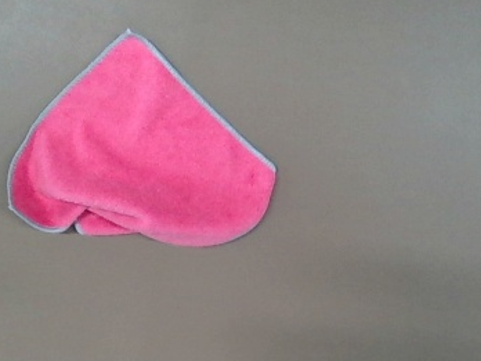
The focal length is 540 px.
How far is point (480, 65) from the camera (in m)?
0.494
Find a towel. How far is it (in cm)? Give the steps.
Pixel: (127, 155)
Edges: (53, 99), (202, 245)
Apparent span = √((202 - 53)² + (245 - 99)²) = 209 px
True span ≈ 20.8 cm
Depth = focal length · true span / apparent span = 540 · 20.8 / 209 = 53.7 cm
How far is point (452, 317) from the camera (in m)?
0.545
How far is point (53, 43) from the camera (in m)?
0.520
